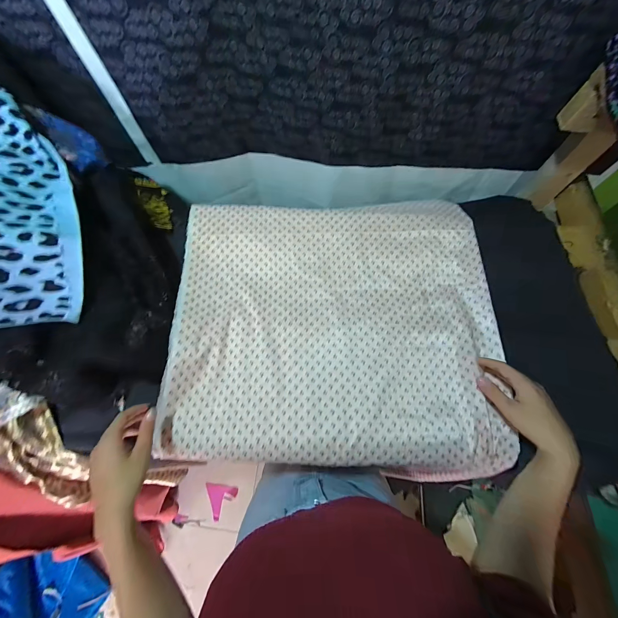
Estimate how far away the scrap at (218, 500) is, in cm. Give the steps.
Endpoints: (215, 483), (216, 522)
Real size ≈ 16.3 cm
Size in pixels = √((216 − 215)² + (522 − 483)²) = 39 px
Focal length ≈ 270 px
Depth = focal length × real size ÷ size in pixels = 270 × 16.3 ÷ 39 = 112.8 cm
